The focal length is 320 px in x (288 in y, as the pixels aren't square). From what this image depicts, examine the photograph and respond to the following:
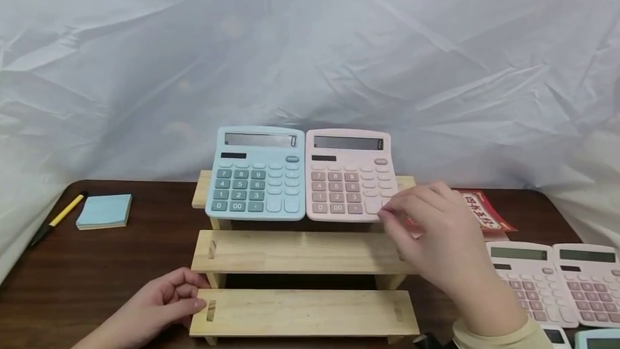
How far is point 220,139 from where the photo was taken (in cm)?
42.8

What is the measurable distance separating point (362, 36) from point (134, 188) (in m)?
0.513

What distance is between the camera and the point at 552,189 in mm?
653

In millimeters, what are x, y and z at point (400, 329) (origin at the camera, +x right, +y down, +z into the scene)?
(119, 226, 401)

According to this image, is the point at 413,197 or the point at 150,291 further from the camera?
the point at 150,291

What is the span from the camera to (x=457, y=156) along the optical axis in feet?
1.873

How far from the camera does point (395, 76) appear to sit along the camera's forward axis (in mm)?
447

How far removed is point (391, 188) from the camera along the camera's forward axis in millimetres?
411

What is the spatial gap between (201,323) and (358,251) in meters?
0.229

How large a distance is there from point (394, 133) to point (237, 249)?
322 millimetres

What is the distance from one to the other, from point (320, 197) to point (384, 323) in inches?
8.17

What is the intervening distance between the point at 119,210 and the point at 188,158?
0.534 feet

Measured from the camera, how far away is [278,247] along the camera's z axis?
1.355 ft

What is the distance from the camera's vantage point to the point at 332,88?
463 millimetres

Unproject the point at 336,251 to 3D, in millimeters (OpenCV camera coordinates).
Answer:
(36, 115, 421)

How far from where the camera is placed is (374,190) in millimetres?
406

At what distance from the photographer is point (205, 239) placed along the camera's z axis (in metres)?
0.414

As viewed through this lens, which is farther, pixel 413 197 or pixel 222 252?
pixel 222 252

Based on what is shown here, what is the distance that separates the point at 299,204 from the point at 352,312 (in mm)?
182

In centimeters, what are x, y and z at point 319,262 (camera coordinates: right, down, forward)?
(1.2, 12.8, 40.5)
